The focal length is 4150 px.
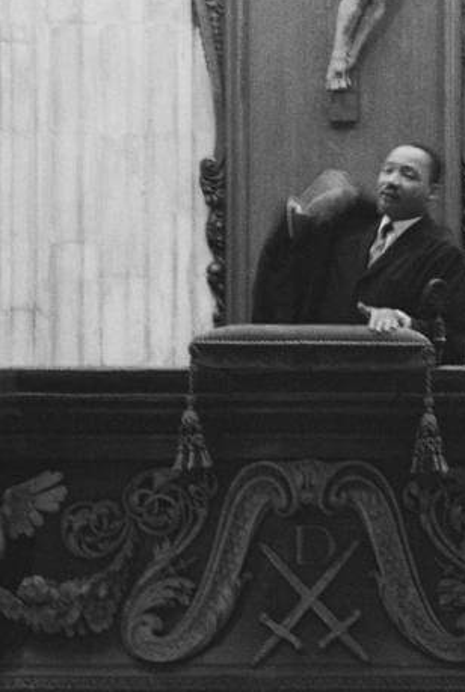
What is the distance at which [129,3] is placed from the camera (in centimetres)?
1497

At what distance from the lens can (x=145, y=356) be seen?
1489 centimetres

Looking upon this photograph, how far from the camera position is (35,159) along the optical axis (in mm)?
14900

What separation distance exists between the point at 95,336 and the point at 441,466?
7.75 ft

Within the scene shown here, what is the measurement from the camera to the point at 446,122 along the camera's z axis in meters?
14.9

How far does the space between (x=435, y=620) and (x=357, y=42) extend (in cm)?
270

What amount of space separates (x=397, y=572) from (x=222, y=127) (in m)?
2.49

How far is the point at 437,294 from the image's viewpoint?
45.4ft

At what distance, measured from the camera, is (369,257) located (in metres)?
14.4

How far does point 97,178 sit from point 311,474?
7.54 feet

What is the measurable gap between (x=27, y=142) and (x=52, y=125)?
0.35 ft

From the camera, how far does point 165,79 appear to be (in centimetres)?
1496

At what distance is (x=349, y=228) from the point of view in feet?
48.2

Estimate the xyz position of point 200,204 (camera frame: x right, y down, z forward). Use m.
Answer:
(-0.12, -0.51, 14.93)

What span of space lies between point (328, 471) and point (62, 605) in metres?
0.93

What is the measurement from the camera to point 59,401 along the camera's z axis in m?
13.0

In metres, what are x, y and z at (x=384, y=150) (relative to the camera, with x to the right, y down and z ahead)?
(0.54, -0.70, 14.88)

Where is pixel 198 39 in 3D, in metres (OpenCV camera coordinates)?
(-0.12, -1.11, 14.97)
